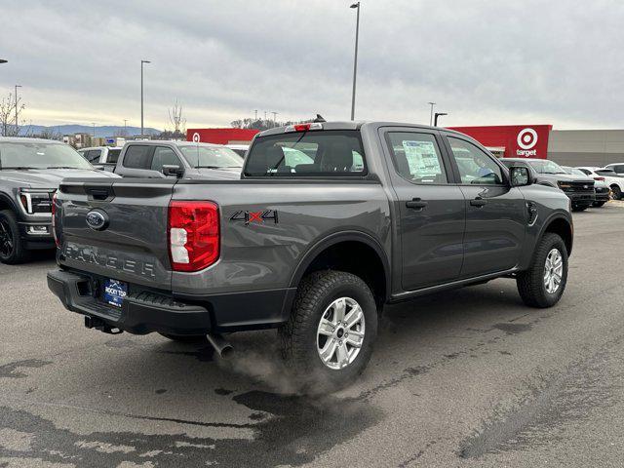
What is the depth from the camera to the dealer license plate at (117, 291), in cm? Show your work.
Opposite edges: (115, 280), (115, 306)
Real size across the line of sight ≈ 16.4 cm
Size in the image = 306 − 280 = 26 px
Focal length ≈ 560 px
Distance = focal length × real size ÷ size in the image = 560 × 16.4 ÷ 26 = 353.2 cm
